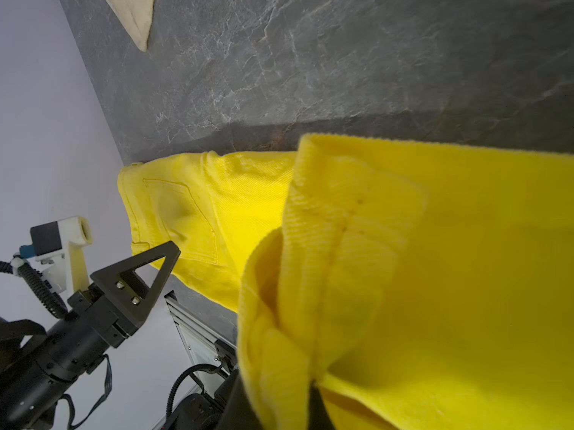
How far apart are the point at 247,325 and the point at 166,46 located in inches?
11.09

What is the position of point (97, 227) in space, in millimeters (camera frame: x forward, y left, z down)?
(510, 401, 24)

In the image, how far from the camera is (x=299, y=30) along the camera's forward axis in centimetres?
16.9

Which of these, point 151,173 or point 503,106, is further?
point 151,173

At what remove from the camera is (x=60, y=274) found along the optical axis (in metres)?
0.236

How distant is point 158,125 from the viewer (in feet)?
1.031

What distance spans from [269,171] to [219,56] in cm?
11.2

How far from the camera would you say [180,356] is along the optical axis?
0.686 metres

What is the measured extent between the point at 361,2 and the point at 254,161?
0.367 ft

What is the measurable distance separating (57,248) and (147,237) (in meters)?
0.149

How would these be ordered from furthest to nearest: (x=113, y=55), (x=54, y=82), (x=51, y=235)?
(x=54, y=82)
(x=113, y=55)
(x=51, y=235)

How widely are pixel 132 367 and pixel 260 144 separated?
64.1cm

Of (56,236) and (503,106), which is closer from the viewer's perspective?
(503,106)

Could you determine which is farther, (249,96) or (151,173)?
(151,173)

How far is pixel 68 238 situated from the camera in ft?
0.792

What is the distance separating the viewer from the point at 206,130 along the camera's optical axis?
0.263 metres

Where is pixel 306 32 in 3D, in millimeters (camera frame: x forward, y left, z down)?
(166, -12, -112)

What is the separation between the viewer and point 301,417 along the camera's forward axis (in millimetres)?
65

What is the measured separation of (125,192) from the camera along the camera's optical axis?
0.381 m

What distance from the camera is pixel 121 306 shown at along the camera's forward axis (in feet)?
0.716

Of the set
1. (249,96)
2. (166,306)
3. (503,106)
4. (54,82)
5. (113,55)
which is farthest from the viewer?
(166,306)

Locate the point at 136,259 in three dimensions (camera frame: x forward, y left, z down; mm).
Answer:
(238, 146, 40)
